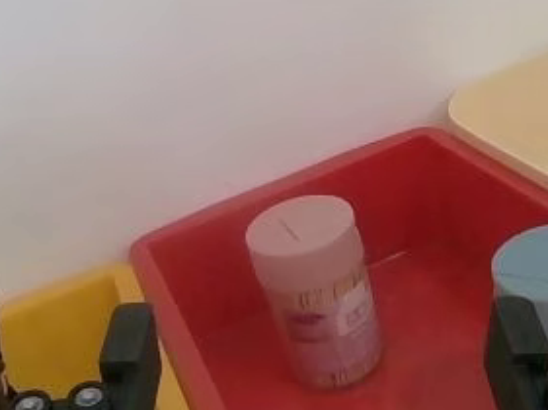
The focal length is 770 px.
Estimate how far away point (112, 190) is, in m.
0.381
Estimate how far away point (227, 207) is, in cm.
40.8
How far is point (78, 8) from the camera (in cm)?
34.4
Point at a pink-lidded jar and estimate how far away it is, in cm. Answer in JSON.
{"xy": [305, 243], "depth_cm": 33.5}
